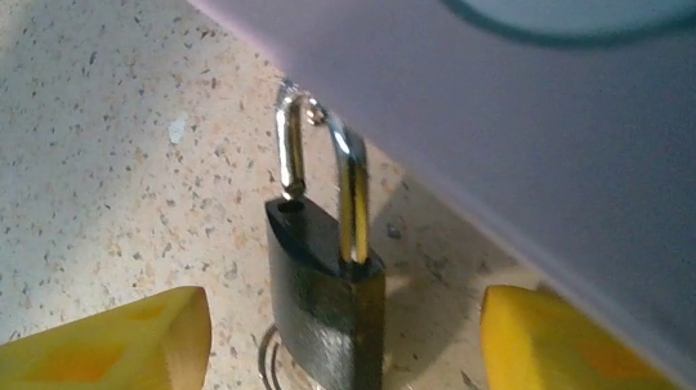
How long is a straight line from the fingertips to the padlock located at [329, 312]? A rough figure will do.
approx. 1 cm
